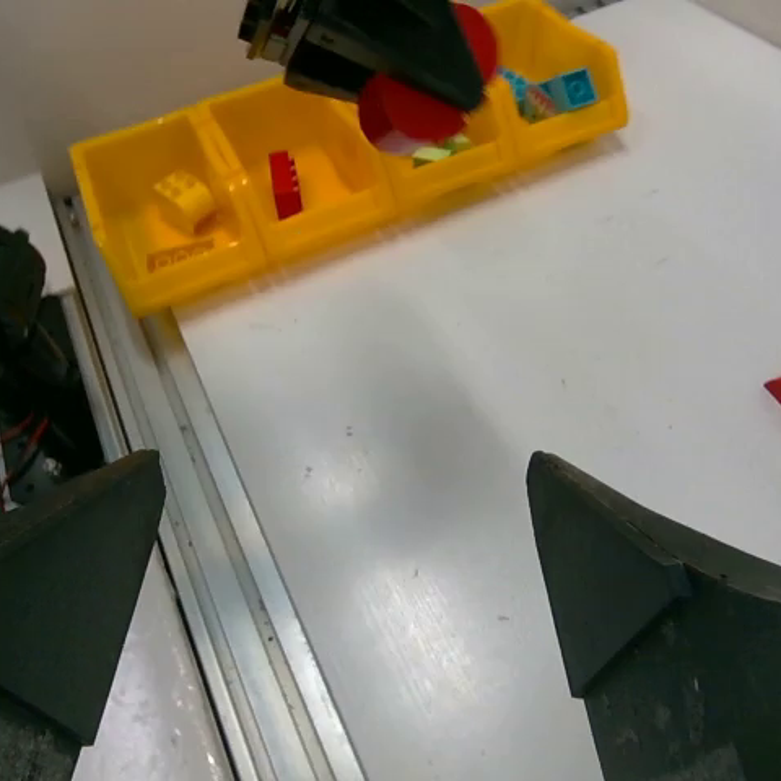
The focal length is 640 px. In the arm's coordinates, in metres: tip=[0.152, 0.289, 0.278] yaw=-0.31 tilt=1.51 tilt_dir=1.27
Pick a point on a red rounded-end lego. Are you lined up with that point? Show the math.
Red rounded-end lego: at (477, 31)
Spot straight below the gripper: (407, 696)
Gap right in the image ≈ 0.050 m
Gap up in the image ≈ 0.201 m
Image right, in the arm's axes = (cos(yaw), sin(yaw)) = (cos(-0.31), sin(-0.31)) = (0.952, -0.305)
Image up, in the arm's axes = (-sin(yaw), cos(yaw)) = (0.305, 0.952)
Move = gap right × image right + gap up × image up = 0.050 × (0.952, -0.305) + 0.201 × (0.305, 0.952) = (0.109, 0.176) m
Goal = tip + move = (0.152, 0.289) + (0.109, 0.176) = (0.261, 0.465) m
Distance to move = √(0.109² + 0.176²) = 0.207 m
Lined up (within 0.02 m)? 0.207 ≥ 0.02, so no
